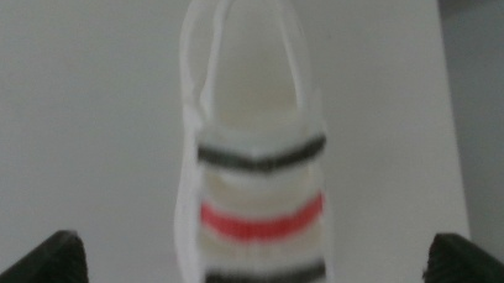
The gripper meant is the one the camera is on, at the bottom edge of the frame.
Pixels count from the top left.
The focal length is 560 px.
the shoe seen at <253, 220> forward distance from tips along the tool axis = 5 cm
